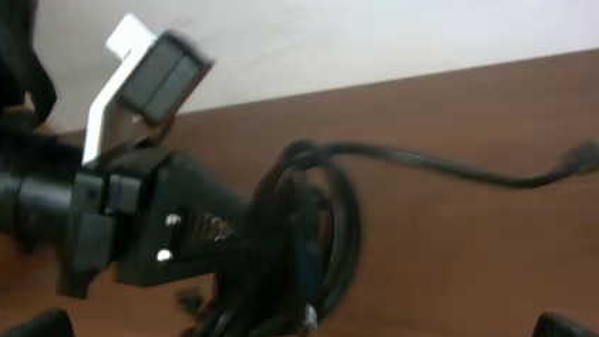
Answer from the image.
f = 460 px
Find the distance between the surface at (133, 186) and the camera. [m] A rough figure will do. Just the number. 0.20
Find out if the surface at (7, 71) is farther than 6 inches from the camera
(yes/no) Yes
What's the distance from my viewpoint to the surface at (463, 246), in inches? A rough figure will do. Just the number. 18
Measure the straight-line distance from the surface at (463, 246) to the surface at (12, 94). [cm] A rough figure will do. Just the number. 39
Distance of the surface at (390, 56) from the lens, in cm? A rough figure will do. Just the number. 66
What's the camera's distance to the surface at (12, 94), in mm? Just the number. 225
